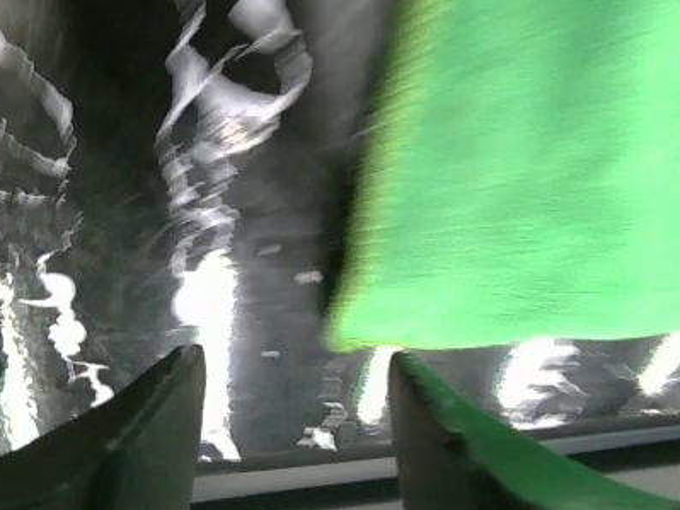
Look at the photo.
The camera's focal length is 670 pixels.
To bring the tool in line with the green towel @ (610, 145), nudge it right.
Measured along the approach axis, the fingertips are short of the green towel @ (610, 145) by 2 in.
